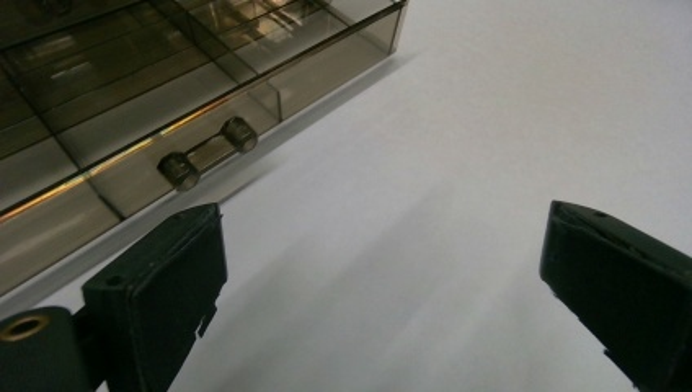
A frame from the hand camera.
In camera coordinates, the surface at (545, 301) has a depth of 13.0 cm.
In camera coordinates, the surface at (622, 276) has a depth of 6.7 cm.
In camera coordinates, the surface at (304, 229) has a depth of 13.4 cm.
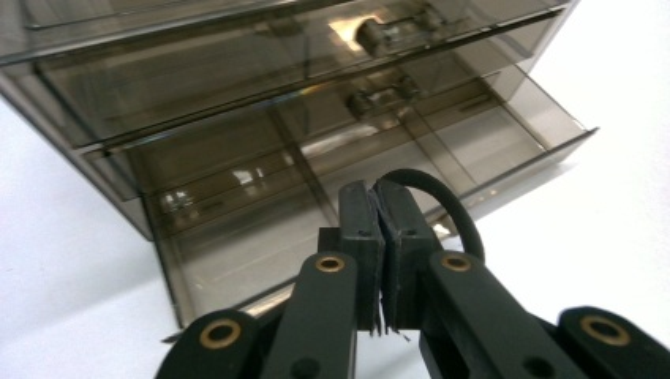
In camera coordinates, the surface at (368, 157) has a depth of 20.0 cm.
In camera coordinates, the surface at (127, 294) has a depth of 15.0 cm.
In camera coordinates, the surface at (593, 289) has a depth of 17.1 cm.
